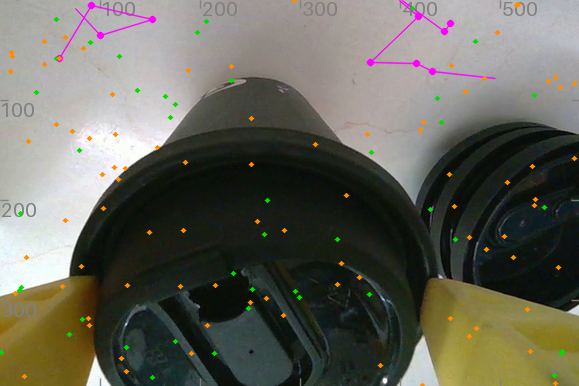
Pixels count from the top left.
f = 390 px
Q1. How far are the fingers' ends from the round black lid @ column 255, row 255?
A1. Approx. 2.8 cm.

